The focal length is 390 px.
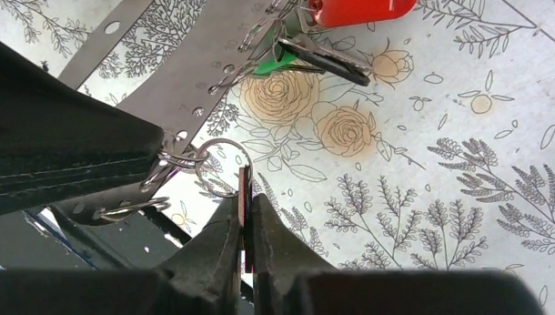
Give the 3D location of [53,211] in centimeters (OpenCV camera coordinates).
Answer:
(-15.2, 3.7, 25.5)

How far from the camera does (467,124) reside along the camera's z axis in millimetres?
198

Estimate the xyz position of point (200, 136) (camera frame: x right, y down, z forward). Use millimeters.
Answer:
(-44, -12, 221)

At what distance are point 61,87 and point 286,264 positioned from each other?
76 mm

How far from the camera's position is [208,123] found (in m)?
0.217

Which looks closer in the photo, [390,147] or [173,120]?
[173,120]

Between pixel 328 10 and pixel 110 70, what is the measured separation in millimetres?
125

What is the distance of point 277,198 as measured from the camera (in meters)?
0.227

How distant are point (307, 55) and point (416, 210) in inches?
4.06

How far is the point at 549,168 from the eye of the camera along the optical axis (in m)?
0.200

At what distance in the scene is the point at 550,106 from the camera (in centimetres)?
19.0

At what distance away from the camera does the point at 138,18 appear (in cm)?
19.9

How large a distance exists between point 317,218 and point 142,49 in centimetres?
13.5

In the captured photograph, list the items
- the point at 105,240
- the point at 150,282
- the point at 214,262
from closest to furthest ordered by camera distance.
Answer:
1. the point at 150,282
2. the point at 214,262
3. the point at 105,240

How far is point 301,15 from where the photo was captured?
0.184m

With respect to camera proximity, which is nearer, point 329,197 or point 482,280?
point 482,280

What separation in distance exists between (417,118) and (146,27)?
5.82 inches

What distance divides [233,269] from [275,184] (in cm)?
14.7

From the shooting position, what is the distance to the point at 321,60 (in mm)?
186

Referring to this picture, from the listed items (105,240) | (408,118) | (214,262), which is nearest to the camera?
(214,262)

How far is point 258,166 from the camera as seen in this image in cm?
22.2

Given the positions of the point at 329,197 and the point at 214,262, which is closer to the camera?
the point at 214,262

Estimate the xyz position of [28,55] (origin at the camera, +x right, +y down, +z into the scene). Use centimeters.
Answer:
(-14.6, -6.0, 21.9)
